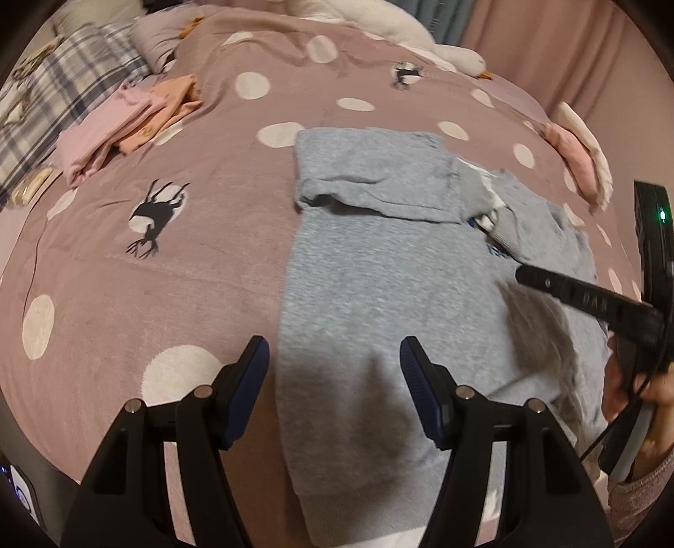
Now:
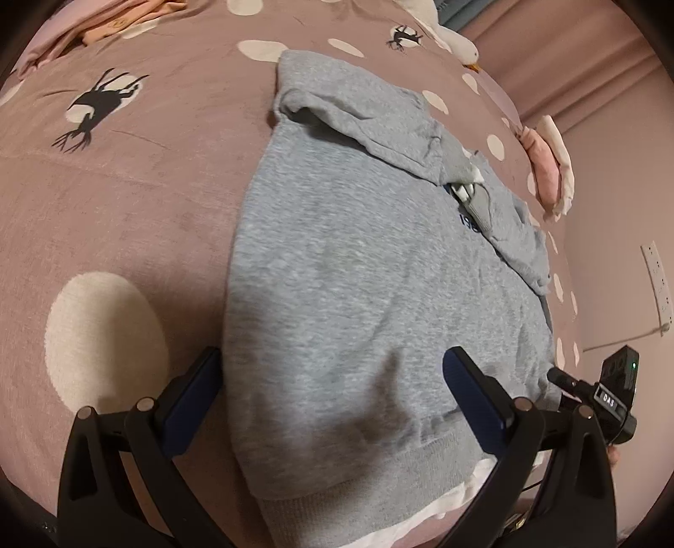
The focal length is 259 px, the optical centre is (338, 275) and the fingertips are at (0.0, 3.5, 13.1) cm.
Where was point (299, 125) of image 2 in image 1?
[320, 208]
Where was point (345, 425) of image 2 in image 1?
[370, 444]
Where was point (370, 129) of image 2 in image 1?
[384, 191]
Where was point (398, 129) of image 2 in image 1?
[414, 179]
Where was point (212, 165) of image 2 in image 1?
[255, 258]
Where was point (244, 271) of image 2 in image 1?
[288, 338]
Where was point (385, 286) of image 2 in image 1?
[404, 332]
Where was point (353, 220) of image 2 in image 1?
[373, 282]
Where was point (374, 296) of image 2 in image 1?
[394, 342]
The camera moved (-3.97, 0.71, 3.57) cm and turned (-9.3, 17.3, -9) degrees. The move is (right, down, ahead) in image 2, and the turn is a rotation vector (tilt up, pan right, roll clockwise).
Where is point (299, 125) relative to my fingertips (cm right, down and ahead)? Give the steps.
In image 1: (320, 208)
Lens distortion: too large to triangulate
Estimated depth: about 16.3 cm
Right of the camera: about -2.8 cm
Down from the camera: about -10.8 cm
From the fingertips = (right, down, depth) - fingertips = (-2.8, -10.8, 16.3) - (0.0, 3.5, 13.1) = (-2.8, -14.3, 3.2) cm
Would closing now pinch that exact spot? no
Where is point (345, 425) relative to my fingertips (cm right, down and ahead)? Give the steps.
In image 1: (370, 444)
Lens distortion: large, but it has little effect on this depth
Corrected for the turn = (370, 444) rotated by (9.3, -17.3, 9) degrees = (270, 389)
Shift in x = 270 - 345 = -75 px
Pixels from centre = 270 - 338 = -68 px
Depth = (focal length * move right - pixels from centre * move ahead) / shift = (259 * (-3.97) - (-68) * 3.57) / (-75) = (-1028.23 - (-242.76)) / (-75) = -785.47 / (-75) = 10.5 cm
Right of the camera: about 0.3 cm
Down from the camera: about 6.9 cm
From the fingertips = (right, down, depth) - fingertips = (0.3, 6.9, 10.5) - (0.0, 3.5, 13.1) = (0.3, 3.4, -2.6) cm
Would closing now pinch that exact spot? no
